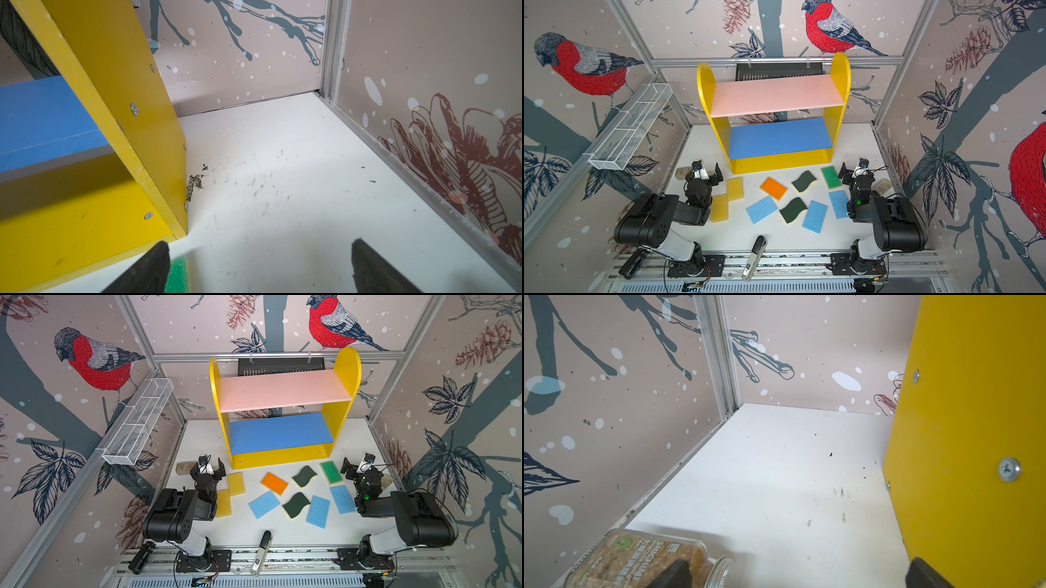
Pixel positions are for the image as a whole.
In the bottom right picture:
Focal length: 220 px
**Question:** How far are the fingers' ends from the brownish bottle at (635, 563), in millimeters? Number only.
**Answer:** 141

